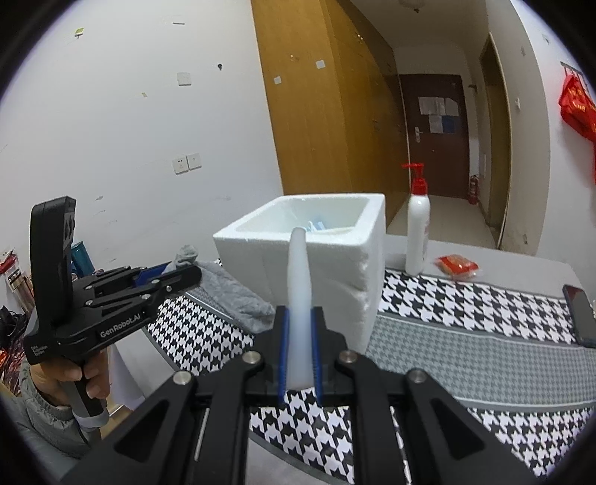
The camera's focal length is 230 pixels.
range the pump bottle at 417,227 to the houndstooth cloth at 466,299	149 mm
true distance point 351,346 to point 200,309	296 mm
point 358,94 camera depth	1369 mm
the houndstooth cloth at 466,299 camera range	299 mm
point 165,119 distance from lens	904 mm
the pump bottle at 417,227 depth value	341 mm
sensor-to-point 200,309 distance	403 mm
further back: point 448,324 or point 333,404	point 448,324
